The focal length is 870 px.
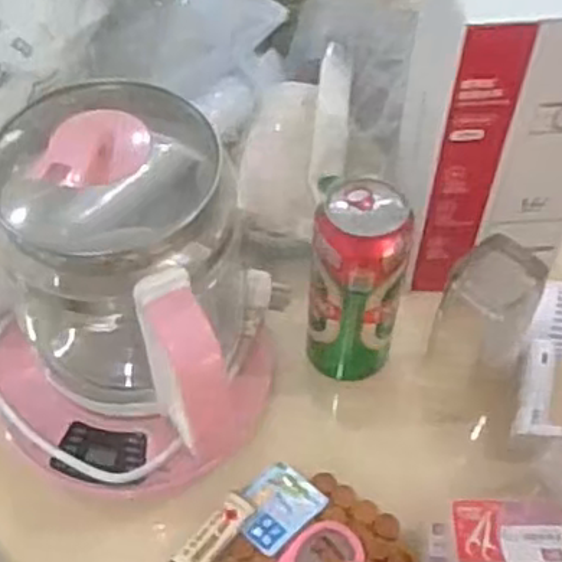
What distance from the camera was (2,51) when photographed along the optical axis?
0.618 meters

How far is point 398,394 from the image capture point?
0.685 meters

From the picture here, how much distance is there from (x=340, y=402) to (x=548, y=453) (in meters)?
0.183

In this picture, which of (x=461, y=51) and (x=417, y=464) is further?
(x=417, y=464)

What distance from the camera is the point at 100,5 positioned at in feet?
2.334

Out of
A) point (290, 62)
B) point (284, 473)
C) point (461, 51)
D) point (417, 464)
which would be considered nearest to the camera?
point (461, 51)

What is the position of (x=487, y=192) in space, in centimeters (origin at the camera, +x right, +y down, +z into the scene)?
(14.8, -6.2, 64.6)

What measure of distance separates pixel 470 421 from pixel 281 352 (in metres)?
0.161

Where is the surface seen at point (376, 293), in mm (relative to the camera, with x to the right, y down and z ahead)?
(63, 9, 584)

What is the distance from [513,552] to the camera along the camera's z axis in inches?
21.22

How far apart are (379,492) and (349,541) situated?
0.392 ft

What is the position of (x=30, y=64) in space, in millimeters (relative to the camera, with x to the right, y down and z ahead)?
(-180, -154, 639)

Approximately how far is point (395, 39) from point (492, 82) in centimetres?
23.7

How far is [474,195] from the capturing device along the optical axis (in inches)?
25.32

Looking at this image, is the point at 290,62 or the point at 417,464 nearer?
the point at 417,464

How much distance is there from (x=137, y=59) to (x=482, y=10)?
0.303 m

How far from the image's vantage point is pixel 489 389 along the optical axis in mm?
629

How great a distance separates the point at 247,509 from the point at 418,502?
15.5cm

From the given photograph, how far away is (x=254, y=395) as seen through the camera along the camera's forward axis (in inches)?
25.04

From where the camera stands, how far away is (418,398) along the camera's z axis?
26.61 inches

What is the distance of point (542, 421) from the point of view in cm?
61.9

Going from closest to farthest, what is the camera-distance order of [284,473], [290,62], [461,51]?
[461,51] < [284,473] < [290,62]

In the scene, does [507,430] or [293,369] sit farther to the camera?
[293,369]
